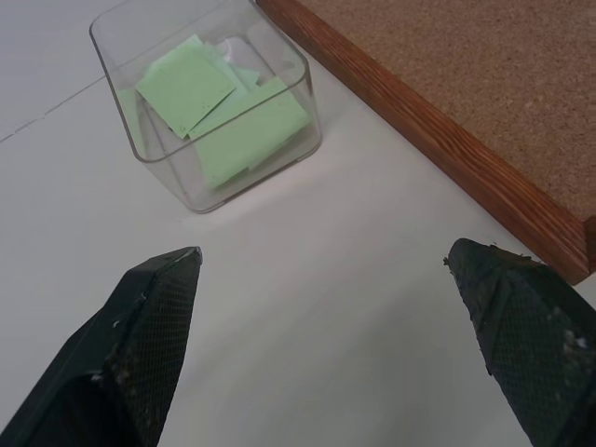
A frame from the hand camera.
3D dist the point at (x=285, y=245) to the point at (x=272, y=113): 0.077 m
the point at (x=272, y=113) camera distance: 0.210 m
the point at (x=575, y=266) range from camera: 0.159 m
estimated depth of the point at (x=285, y=245): 0.197 m
nearer item, the point at (x=515, y=47) vs the point at (x=586, y=354): the point at (x=586, y=354)
